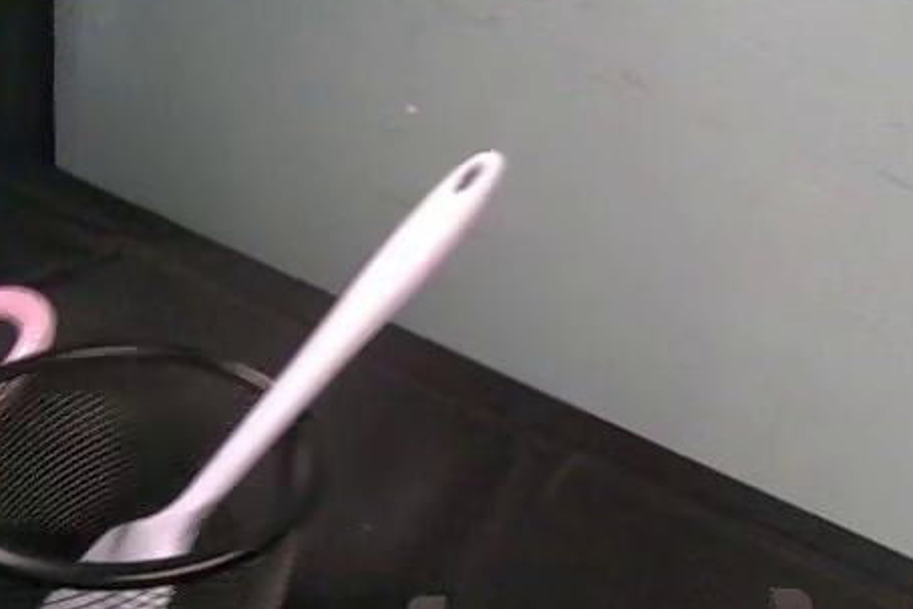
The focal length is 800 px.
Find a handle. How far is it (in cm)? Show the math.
Location: (409, 256)
Edges: (183, 515), (499, 153)
Span in the image = sqrt((499 - 183)^2 + (515 - 153)^2) = 481 px
Physical span: about 13.1 cm
Depth = focal length * physical span / span in the image = 800 * 13.1 / 481 = 21.8 cm
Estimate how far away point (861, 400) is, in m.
0.720
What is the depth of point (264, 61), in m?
0.768
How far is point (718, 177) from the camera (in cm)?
68.2
